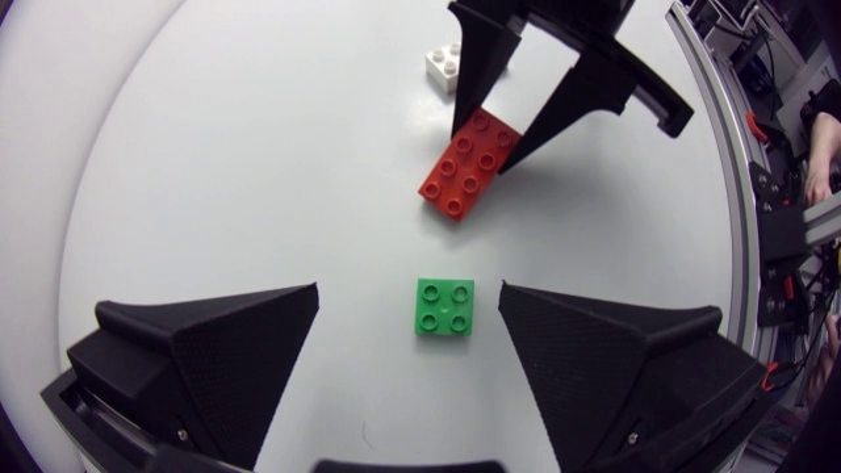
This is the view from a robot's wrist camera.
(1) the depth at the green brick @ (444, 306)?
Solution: Depth: 15.5 cm.
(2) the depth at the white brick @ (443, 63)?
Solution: Depth: 20.5 cm.
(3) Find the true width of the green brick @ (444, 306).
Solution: Somewhere near 3.1 cm.
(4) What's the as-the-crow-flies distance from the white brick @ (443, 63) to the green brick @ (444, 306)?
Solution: Just about 17.1 cm.
